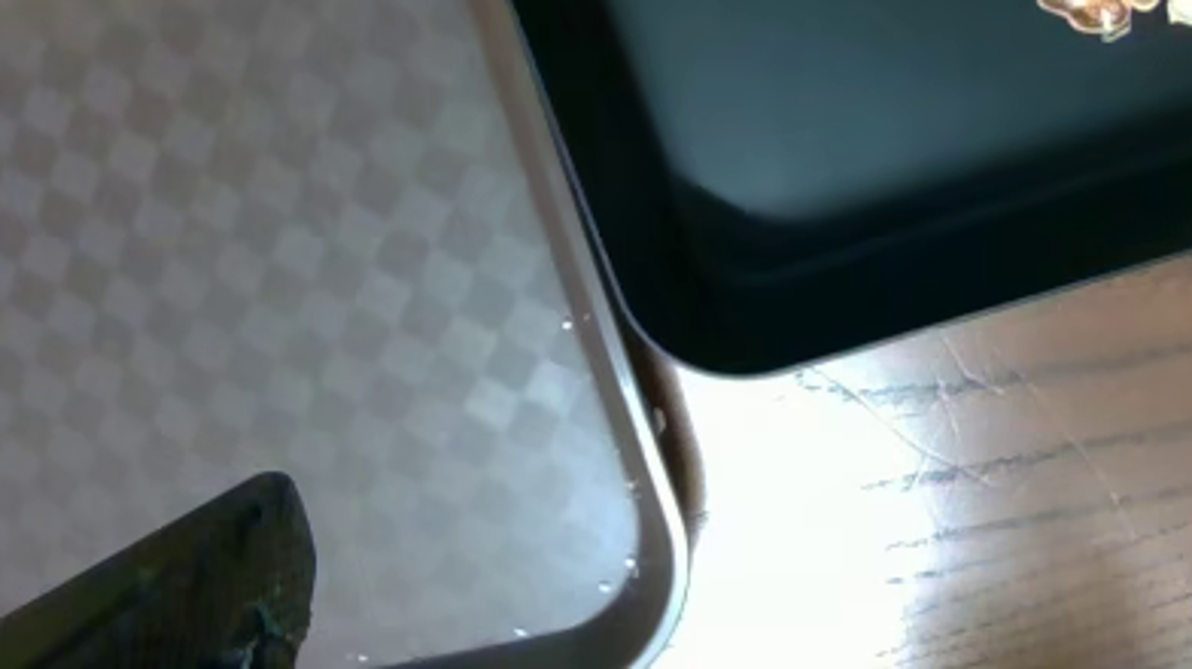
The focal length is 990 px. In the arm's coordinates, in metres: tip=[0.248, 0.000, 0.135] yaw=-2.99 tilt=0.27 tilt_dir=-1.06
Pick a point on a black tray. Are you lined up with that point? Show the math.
Black tray: pixel (877, 156)
Spot straight below the gripper: (799, 238)
Offset right in the image ≈ 0.018 m
Offset up in the image ≈ 0.020 m
Image right, in the arm's axes = (cos(yaw), sin(yaw)) = (cos(-2.99), sin(-2.99)) = (-0.989, -0.151)
Image up, in the arm's axes = (-sin(yaw), cos(yaw)) = (0.151, -0.989)
Move = offset right · image right + offset up · image up = 0.018 · (-0.989, -0.151) + 0.020 · (0.151, -0.989) = (-0.015, -0.022) m
Target = tip + move = (0.248, 0.000) + (-0.015, -0.022) = (0.233, -0.022) m
Length of the move = √((-0.015)² + (-0.022)²) = 0.027 m
Lined up (within 0.02 m)? 0.027 ≥ 0.02, so no
